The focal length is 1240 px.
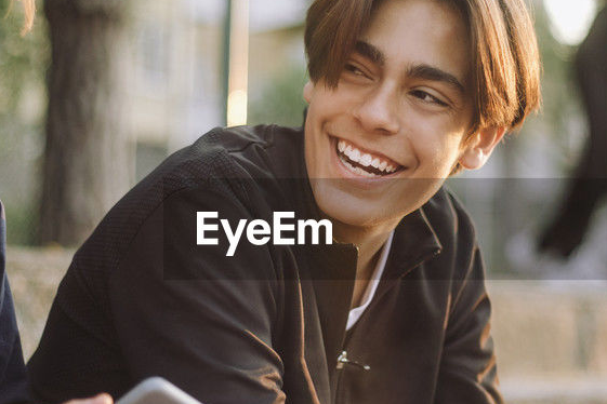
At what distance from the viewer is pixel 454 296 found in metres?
1.91

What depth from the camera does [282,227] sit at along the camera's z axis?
1.65 meters

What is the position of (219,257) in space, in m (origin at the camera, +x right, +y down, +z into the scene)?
(-0.11, 0.07, 1.56)

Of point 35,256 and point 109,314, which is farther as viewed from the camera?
point 35,256

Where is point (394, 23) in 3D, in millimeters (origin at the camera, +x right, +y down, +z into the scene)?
(129, -254, 1764)

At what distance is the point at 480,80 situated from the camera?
178cm

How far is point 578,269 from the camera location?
526cm

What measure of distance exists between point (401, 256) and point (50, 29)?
12.9 ft

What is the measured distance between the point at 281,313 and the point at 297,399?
0.37 feet

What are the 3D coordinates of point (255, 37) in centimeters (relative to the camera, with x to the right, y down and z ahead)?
(-24, -84, 637)

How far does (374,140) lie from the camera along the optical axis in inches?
68.7

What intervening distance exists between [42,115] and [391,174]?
14.5 ft

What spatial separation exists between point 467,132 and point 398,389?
395 mm

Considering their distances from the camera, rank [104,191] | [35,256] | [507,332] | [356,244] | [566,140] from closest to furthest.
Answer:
[356,244] → [35,256] → [507,332] → [104,191] → [566,140]

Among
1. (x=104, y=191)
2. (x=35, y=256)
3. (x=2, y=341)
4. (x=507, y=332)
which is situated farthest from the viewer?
(x=104, y=191)

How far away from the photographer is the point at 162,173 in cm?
166

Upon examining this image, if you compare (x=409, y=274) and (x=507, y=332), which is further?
(x=507, y=332)

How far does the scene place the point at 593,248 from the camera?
501cm

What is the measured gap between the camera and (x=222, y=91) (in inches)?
128

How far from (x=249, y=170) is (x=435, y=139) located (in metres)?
0.28

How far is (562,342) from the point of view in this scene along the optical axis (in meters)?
4.04

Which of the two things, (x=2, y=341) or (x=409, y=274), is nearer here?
(x=2, y=341)

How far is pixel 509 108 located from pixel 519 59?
0.07 m
